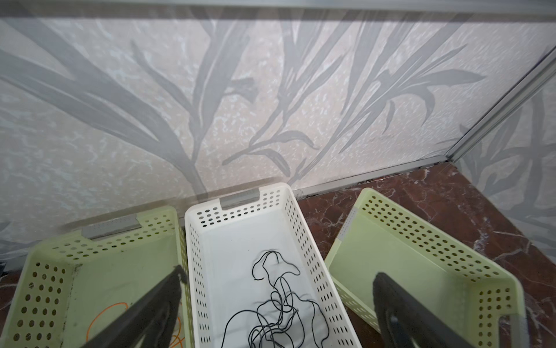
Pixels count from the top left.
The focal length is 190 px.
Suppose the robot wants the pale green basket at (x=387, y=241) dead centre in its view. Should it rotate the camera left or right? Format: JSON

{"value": "right"}

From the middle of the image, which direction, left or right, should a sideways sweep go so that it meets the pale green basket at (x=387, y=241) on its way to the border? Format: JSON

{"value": "right"}

